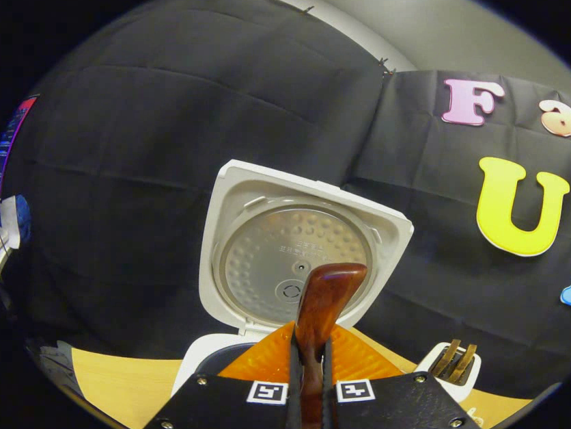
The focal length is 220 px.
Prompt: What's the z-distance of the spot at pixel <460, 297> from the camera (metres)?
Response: Roughly 0.469 m.

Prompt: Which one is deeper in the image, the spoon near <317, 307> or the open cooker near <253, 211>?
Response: The open cooker.

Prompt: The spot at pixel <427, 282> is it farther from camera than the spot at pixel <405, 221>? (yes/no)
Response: Yes.

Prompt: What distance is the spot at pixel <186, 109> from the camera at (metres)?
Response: Roughly 0.664 m.

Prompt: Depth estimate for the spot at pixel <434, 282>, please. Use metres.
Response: Roughly 0.551 m.

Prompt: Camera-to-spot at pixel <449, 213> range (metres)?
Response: Roughly 0.558 m.

